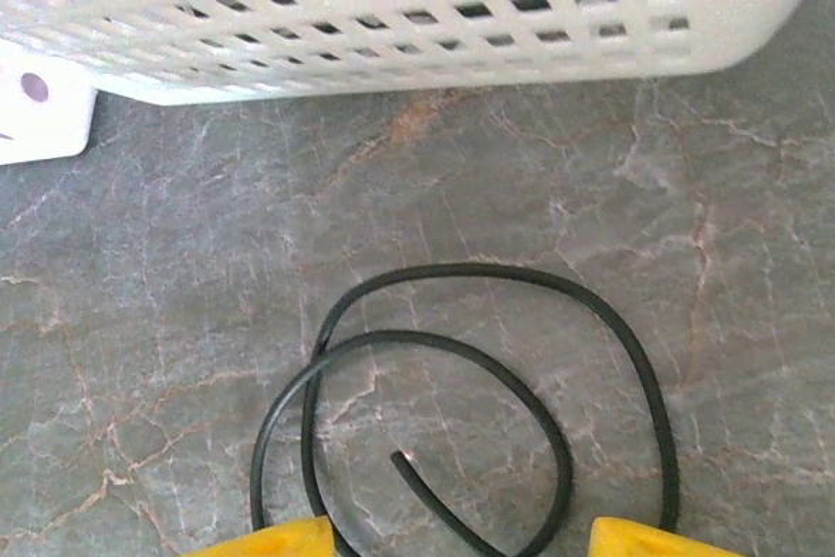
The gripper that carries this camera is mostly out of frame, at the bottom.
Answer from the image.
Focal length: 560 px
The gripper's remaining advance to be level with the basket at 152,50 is 3.0 inches.
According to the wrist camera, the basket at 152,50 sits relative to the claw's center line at 3.0 inches up.
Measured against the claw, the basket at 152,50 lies left.
